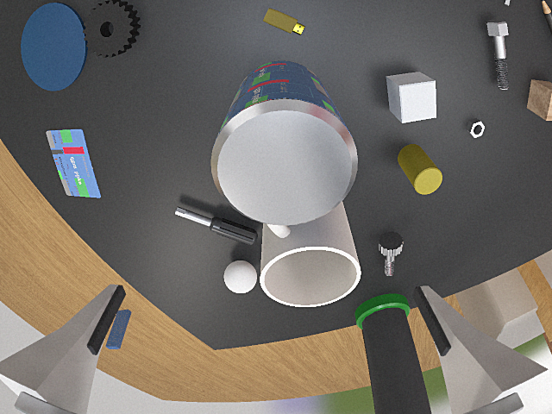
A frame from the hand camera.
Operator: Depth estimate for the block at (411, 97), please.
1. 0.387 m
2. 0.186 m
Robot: 2
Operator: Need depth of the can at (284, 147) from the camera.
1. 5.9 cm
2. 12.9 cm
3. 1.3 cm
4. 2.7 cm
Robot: 2
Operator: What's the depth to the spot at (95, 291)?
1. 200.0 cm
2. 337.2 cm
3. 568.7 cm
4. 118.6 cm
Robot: 1
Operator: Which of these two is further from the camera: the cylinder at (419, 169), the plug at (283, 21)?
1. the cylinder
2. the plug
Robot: 1
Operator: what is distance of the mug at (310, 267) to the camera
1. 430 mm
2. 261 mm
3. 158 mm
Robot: 2
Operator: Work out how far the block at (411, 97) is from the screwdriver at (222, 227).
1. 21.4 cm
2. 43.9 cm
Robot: 1
